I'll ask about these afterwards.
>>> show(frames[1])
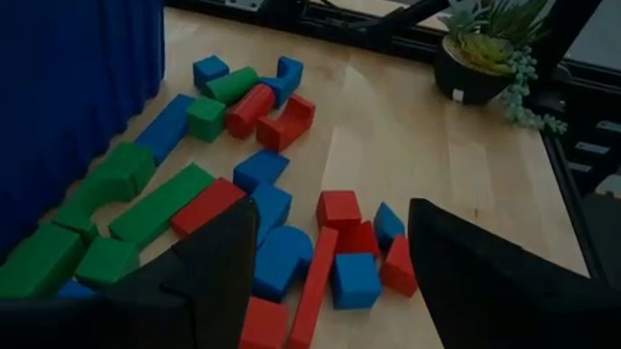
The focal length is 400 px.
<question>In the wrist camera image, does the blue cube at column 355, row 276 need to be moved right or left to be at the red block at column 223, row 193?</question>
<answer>left</answer>
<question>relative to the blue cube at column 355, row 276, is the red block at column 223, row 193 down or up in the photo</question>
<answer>up</answer>
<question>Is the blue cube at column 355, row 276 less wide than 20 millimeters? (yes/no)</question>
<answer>No.</answer>
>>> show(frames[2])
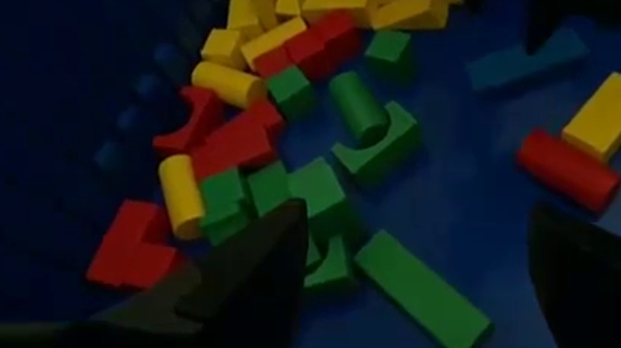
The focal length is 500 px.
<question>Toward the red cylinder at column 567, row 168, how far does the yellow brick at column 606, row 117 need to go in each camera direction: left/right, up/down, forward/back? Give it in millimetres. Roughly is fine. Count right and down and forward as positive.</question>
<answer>-29, +33, -8</answer>
